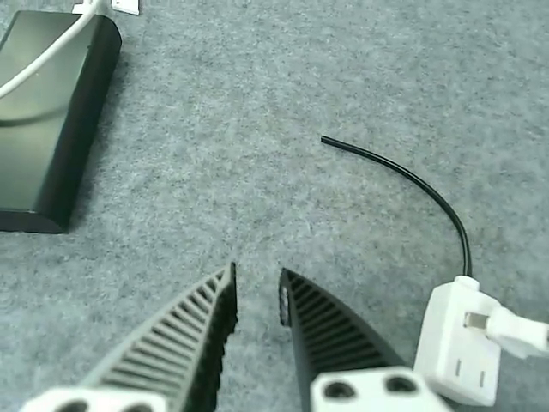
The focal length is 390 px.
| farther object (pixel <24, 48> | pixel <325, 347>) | pixel <24, 48> |
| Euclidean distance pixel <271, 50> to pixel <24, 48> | 153 millimetres |
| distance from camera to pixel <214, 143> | 236 millimetres |
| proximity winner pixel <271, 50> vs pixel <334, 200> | pixel <334, 200> |
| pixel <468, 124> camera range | 252 millimetres |
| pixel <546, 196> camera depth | 232 millimetres |
